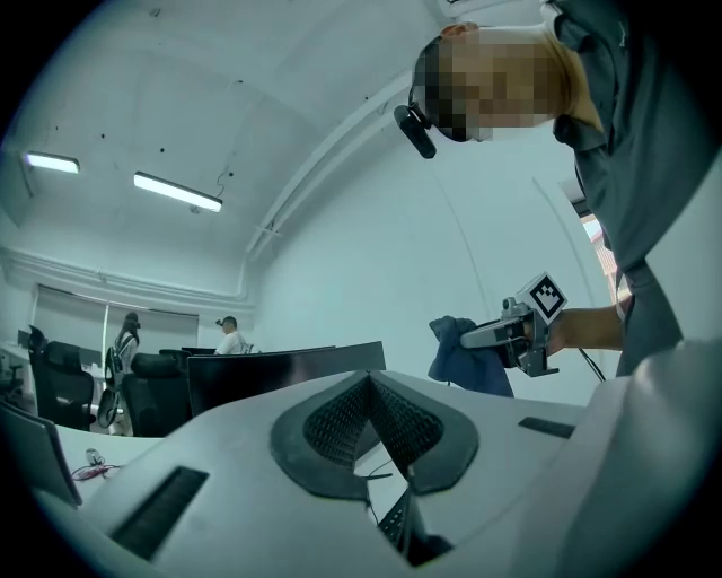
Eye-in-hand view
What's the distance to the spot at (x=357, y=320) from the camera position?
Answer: Approximately 132.7 cm
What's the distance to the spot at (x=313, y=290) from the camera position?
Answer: Approximately 175.6 cm
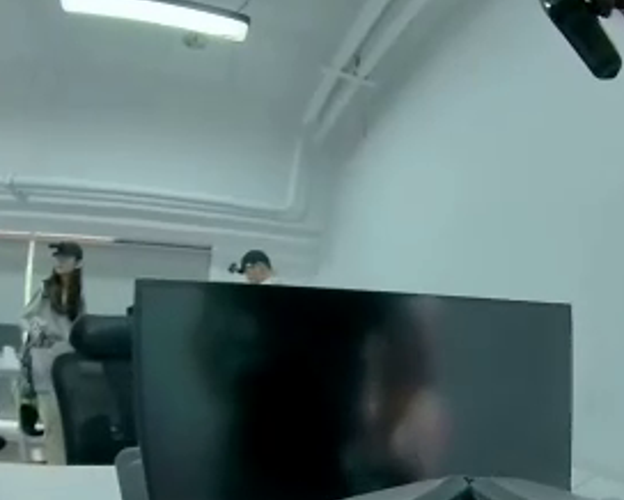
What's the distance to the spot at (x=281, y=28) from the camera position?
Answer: Approximately 258.8 cm
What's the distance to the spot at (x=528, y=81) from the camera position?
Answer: Approximately 114.2 cm
